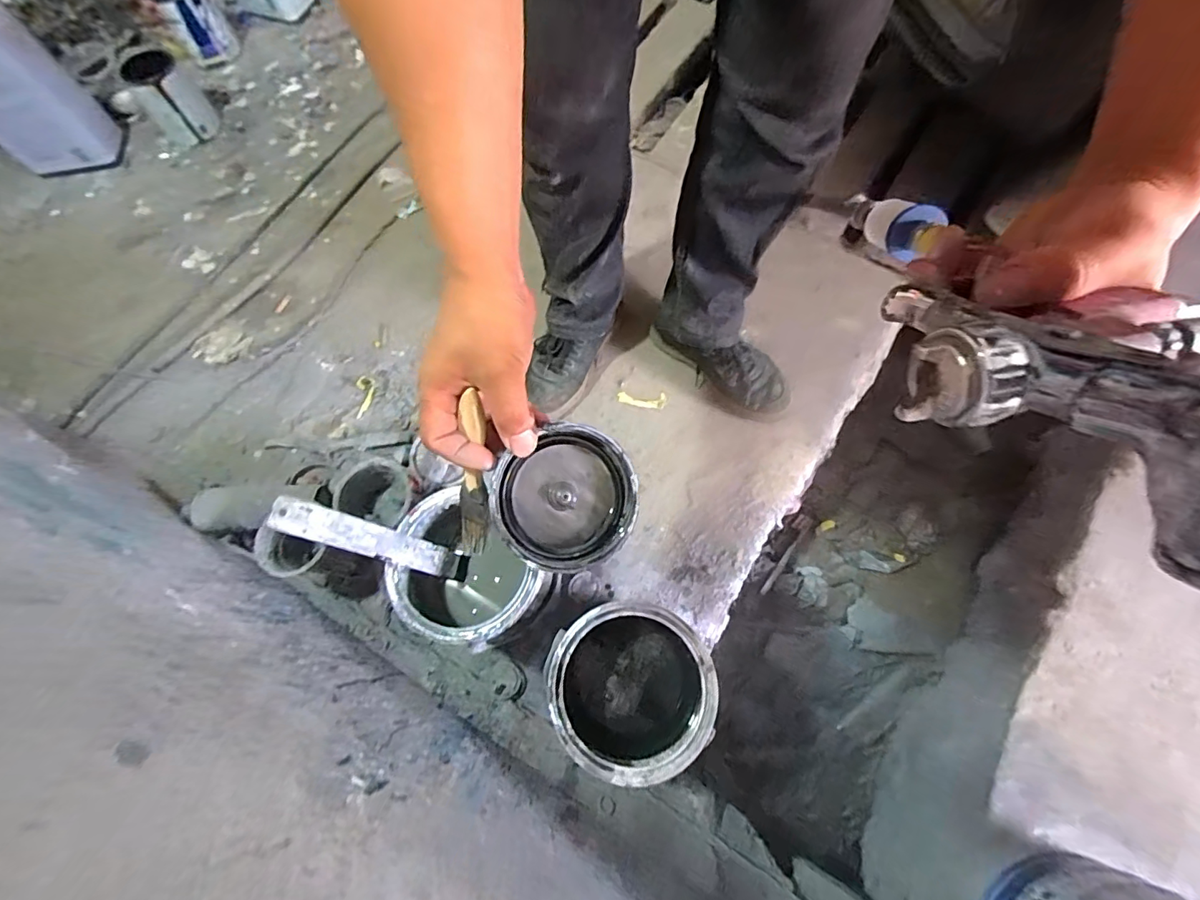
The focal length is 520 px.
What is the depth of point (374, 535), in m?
0.529
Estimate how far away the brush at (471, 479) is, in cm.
37.0
